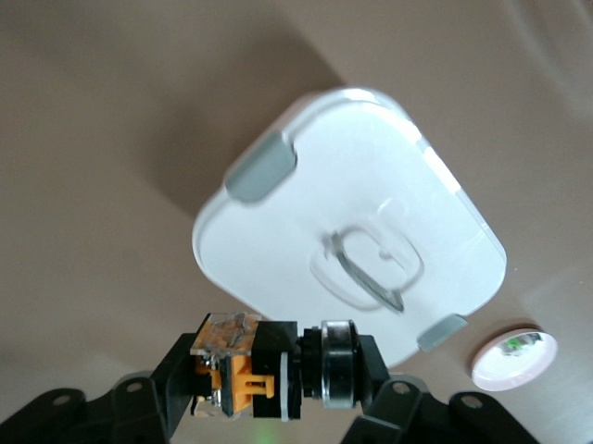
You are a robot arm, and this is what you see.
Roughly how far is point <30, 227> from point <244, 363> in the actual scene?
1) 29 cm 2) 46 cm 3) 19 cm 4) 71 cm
2)
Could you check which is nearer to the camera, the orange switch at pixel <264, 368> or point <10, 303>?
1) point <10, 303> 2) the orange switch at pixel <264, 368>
2)
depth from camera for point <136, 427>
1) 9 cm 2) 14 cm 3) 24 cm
1)
